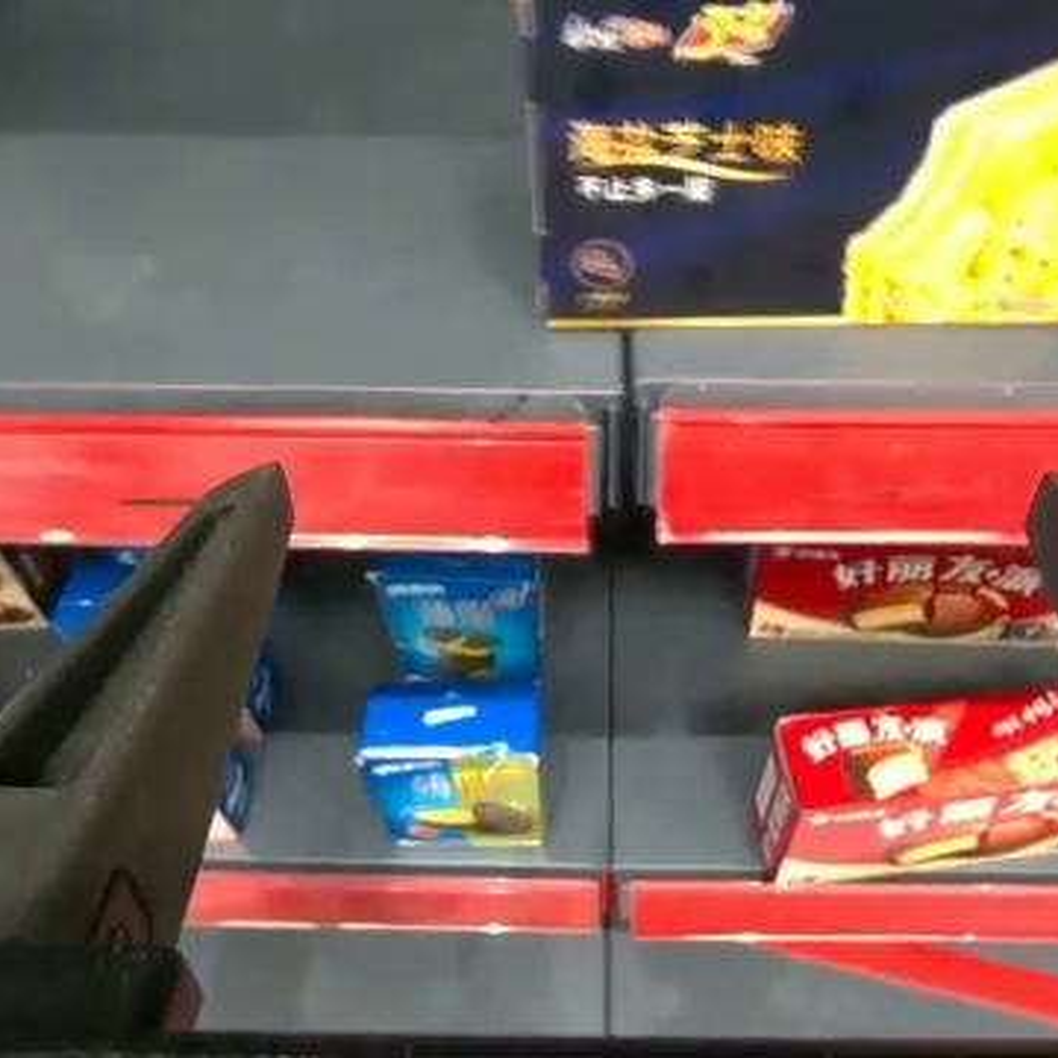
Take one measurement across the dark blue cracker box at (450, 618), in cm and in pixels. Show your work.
Physical size ≈ 9.7 cm
Endpoints: (386, 618), (539, 618)
Apparent size = 539 − 386 = 153 px
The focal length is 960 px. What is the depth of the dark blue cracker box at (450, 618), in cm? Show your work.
Distance from the camera = focal length × physical size ÷ apparent size = 960 × 9.7 ÷ 153 = 60.9 cm
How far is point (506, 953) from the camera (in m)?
0.799
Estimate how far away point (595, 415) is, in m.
0.274
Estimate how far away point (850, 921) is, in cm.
59.8
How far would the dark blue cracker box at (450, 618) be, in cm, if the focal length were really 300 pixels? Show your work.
Distance from the camera = focal length × physical size ÷ apparent size = 300 × 9.7 ÷ 153 = 19.0 cm
